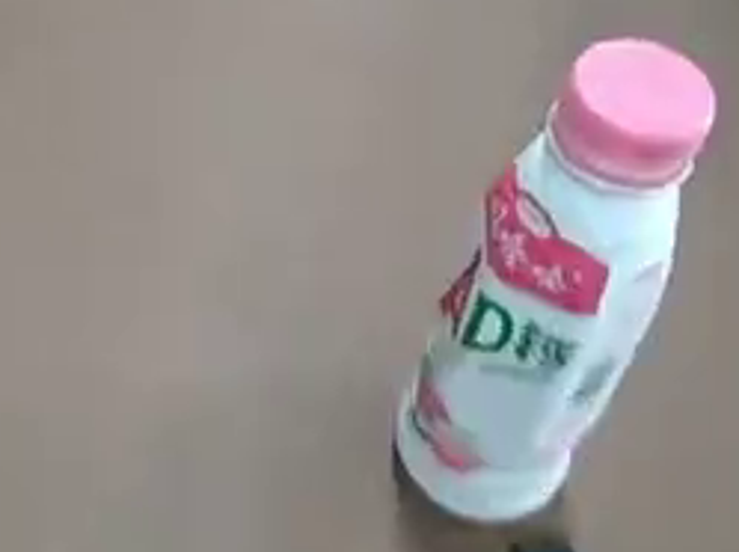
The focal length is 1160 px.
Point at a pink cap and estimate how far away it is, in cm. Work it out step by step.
Location: (639, 105)
Edge pixels: (565, 78), (700, 146)
Span in the image = √((700 − 565)² + (146 − 78)²) = 151 px
True span ≈ 3.9 cm
Distance from the camera = focal length × true span ÷ span in the image = 1160 × 3.9 ÷ 151 = 30.0 cm
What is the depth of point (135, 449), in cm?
44.5
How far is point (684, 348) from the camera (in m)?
0.500
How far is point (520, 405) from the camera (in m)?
0.377
